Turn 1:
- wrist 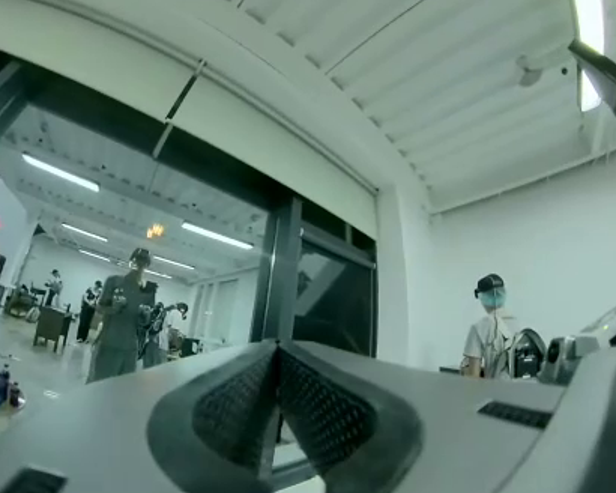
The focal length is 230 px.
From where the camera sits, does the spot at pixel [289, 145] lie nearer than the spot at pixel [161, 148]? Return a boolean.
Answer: False
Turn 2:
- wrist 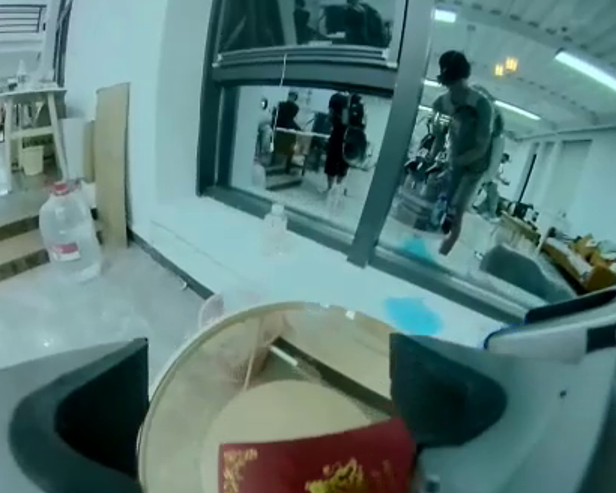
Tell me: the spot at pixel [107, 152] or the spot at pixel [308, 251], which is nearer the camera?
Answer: The spot at pixel [308, 251].
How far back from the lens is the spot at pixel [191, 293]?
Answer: 97.2 centimetres.
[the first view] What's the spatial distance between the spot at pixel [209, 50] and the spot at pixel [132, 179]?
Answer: 235.8 centimetres.
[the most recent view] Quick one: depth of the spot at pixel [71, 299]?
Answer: 67.8 centimetres.
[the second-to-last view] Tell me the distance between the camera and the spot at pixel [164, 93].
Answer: 76.7 centimetres.
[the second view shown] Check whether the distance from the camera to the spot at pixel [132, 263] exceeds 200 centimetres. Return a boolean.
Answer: False
